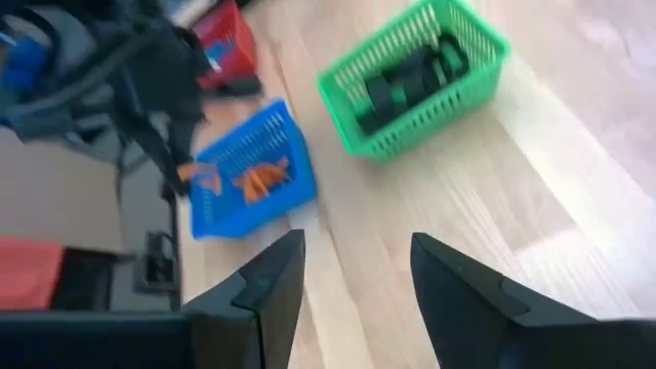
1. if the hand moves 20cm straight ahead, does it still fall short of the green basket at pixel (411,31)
Yes
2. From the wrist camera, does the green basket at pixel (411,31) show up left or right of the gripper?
Right, judging by the image.
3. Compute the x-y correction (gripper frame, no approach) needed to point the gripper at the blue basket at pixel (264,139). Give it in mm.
In the tool frame, pointing the fingers straight at the blue basket at pixel (264,139) calls for a shift of 90mm to the left and 34mm down.
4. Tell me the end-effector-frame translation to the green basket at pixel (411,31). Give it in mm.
Shift 72mm to the right, 85mm up and 270mm forward.
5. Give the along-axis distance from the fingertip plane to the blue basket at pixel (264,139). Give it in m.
It's 0.308m.
